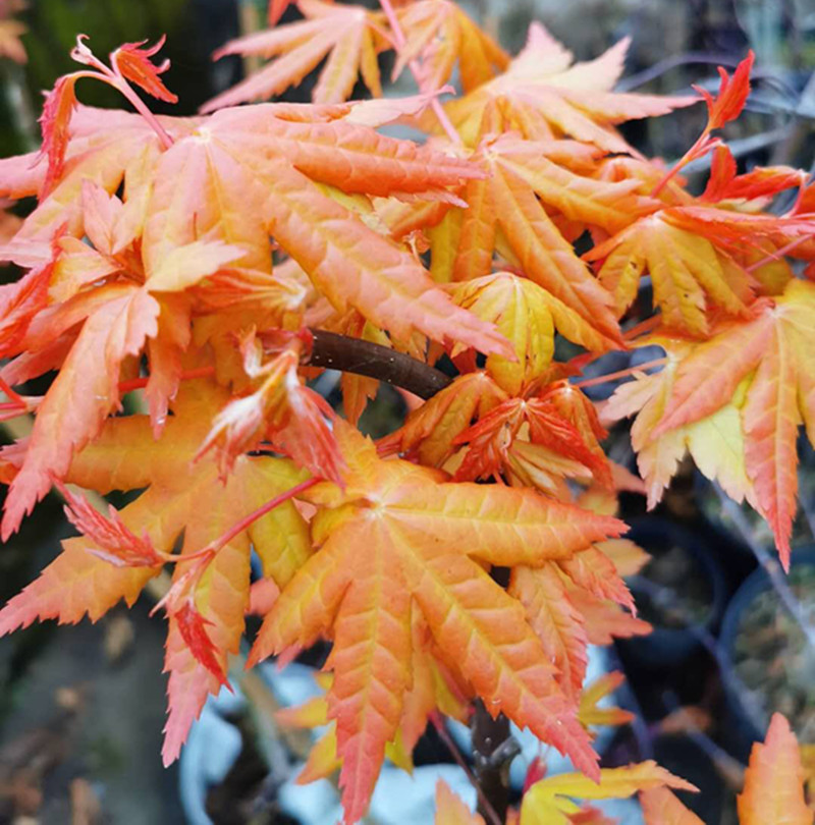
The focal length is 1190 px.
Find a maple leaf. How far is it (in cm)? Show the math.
Position in the image: (433, 575)
Edges: (354, 820), (454, 484)
Span in the image = √((454 - 354)² + (820 - 484)²) = 351 px
Physical span ≈ 6.5 cm
Distance from the camera = focal length × physical span / span in the image = 1190 × 6.5 / 351 = 22.0 cm
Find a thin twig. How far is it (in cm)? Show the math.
Position in the image: (620, 374)
Edges: (573, 386), (666, 360)
Span in the image = √((666 - 573)² + (386 - 360)²) = 97 px
Physical span ≈ 2.0 cm
Distance from the camera = focal length × physical span / span in the image = 1190 × 2.0 / 97 = 24.5 cm
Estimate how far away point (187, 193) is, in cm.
21.1
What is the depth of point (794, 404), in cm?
23.7
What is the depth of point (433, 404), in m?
0.230
